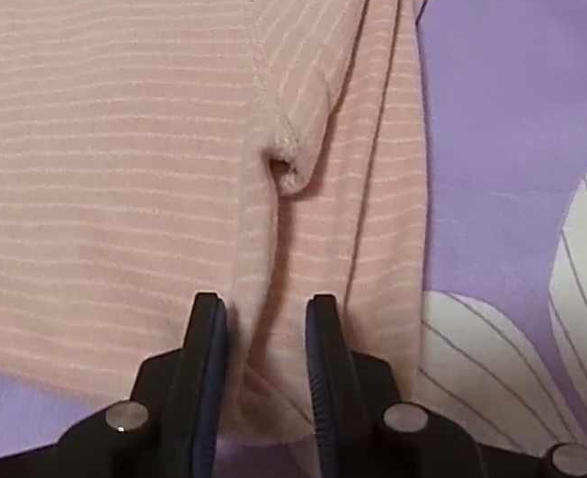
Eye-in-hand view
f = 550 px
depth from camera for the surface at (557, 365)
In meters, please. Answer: 0.131
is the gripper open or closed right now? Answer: it's open, with a gap between its two black fingers.
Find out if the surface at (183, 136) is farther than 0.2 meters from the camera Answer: No.
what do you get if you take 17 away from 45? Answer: you get 28.
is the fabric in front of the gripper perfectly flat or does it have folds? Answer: it has some folds and creases, especially near the gripper.
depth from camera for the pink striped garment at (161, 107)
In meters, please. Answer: 0.151
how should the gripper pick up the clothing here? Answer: pinch a fold gently
